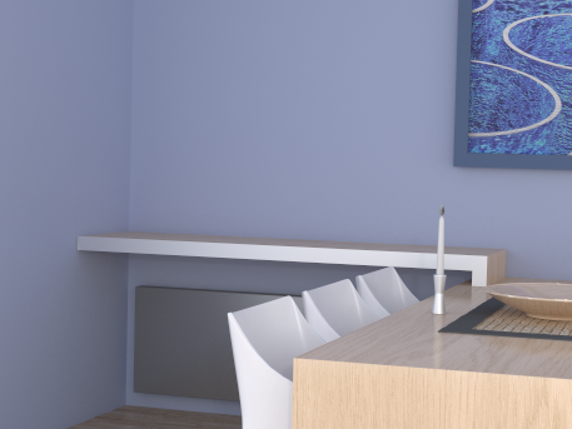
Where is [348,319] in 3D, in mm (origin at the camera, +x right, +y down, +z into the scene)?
(214, 358, 3776)

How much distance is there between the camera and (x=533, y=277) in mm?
4735

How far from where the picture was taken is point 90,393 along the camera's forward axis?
5143mm

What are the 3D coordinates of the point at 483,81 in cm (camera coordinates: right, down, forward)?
(85, -57, 472)

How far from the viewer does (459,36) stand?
187 inches

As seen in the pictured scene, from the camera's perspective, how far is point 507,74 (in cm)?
468

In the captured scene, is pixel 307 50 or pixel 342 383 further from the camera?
pixel 307 50

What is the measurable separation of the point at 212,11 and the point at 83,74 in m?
0.68

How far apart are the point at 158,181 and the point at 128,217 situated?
23cm

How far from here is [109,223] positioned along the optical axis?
5.24m

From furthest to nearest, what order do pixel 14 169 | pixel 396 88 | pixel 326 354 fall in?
1. pixel 396 88
2. pixel 14 169
3. pixel 326 354

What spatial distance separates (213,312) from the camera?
519cm

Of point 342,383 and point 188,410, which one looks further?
point 188,410

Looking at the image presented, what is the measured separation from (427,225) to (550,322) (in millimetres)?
1607

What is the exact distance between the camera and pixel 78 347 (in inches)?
198

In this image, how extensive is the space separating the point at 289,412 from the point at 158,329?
2550 millimetres

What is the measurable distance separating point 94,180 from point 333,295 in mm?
1746

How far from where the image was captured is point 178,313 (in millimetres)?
5249

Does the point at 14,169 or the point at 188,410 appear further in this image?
the point at 188,410

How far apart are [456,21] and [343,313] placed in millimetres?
1678

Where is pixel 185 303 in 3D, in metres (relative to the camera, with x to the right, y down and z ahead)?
(-0.46, 0.41, 5.23)

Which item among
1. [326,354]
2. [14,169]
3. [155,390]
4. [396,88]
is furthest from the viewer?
[155,390]

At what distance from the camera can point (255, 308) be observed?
316cm
